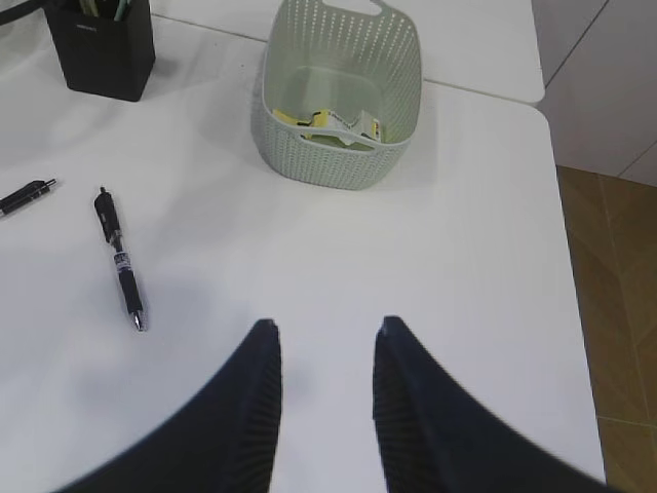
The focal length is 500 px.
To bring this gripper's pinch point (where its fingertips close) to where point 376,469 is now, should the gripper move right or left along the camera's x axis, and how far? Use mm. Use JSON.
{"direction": "right", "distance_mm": 37}

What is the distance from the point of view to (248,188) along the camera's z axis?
50.8cm

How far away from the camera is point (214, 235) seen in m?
0.473

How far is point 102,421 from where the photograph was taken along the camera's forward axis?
1.233ft

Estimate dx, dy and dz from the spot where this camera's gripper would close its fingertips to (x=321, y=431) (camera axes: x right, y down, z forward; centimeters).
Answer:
(-0.5, 13.6, 27.9)

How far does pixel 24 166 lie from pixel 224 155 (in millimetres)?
184

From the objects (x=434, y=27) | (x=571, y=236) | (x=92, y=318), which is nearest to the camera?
(x=92, y=318)

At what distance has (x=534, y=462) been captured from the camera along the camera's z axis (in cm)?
6.5

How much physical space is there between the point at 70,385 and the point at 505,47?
2.155 feet

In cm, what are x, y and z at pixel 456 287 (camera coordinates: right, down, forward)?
(12.3, 5.8, 49.2)

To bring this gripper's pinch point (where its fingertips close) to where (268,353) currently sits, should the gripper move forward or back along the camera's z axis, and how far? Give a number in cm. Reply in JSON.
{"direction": "back", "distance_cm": 2.3}

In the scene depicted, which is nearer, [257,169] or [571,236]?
[257,169]

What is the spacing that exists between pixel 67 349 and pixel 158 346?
0.068 meters

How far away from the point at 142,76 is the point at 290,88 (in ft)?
0.524

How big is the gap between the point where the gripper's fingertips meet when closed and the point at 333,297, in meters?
0.343

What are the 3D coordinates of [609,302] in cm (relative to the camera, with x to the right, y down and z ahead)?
(77.6, 20.9, 141.4)

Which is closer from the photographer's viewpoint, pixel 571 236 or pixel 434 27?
pixel 434 27

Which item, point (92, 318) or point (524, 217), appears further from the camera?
point (524, 217)

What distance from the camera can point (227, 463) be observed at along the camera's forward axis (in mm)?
65

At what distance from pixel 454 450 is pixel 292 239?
42.2 cm

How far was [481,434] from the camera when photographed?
0.236 ft

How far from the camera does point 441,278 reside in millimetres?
494

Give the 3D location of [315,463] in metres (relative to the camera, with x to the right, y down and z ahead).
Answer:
(-0.011, 0.180, 0.387)

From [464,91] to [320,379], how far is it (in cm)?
41.4

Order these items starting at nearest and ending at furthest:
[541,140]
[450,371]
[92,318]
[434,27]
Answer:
1. [92,318]
2. [450,371]
3. [541,140]
4. [434,27]

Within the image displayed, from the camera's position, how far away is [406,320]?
0.463m

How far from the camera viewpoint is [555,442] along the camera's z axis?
43.1cm
